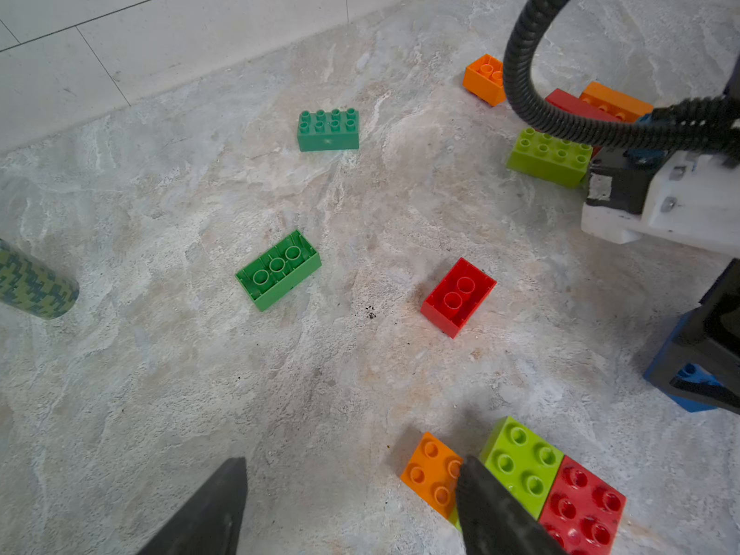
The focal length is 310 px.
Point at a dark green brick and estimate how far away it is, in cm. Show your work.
Location: (329, 130)
Endpoints: (297, 131), (359, 128)
Size in pixels = sqrt((359 - 297)^2 + (131 - 128)^2) = 62 px
Physical size: about 6.2 cm
Depth = focal length * physical size / size in pixels = 310 * 6.2 / 62 = 31.0 cm
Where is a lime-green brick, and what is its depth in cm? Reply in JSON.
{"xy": [522, 461], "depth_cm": 16.6}
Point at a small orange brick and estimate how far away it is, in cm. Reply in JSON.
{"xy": [432, 473], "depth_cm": 18.3}
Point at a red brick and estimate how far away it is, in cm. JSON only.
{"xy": [586, 508], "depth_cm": 15.6}
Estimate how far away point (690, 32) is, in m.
0.356
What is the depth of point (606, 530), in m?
0.149
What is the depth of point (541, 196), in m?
0.280
